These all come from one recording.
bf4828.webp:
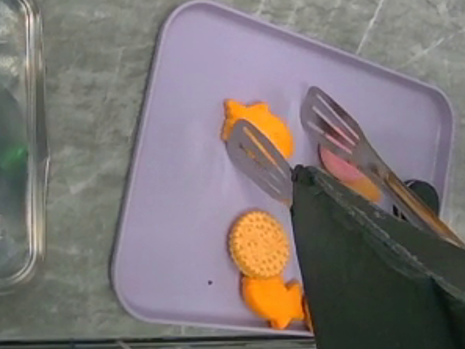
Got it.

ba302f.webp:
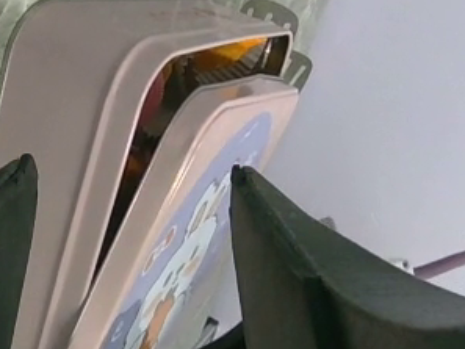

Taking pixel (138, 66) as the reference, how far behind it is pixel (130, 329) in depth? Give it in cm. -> 8.0 cm
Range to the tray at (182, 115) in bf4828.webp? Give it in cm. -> 42.3 cm
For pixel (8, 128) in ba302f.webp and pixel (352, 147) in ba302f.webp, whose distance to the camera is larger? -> pixel (352, 147) in ba302f.webp
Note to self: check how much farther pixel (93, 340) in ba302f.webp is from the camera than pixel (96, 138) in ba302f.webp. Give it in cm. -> 3.3 cm
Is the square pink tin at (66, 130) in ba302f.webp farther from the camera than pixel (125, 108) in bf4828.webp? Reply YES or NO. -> NO
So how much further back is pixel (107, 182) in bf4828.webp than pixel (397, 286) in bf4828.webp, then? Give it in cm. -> 30.6 cm
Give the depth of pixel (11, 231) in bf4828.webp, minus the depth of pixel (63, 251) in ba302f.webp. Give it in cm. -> 13.8 cm
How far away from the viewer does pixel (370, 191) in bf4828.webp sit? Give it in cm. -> 48.8 cm
